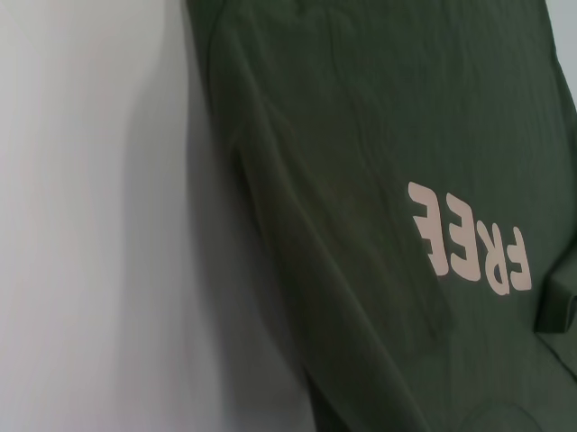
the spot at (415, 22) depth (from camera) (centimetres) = 36.9
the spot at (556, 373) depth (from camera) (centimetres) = 39.0
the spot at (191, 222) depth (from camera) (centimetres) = 20.3
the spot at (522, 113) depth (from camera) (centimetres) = 47.1
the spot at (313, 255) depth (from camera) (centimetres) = 21.0
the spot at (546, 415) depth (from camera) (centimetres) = 36.3
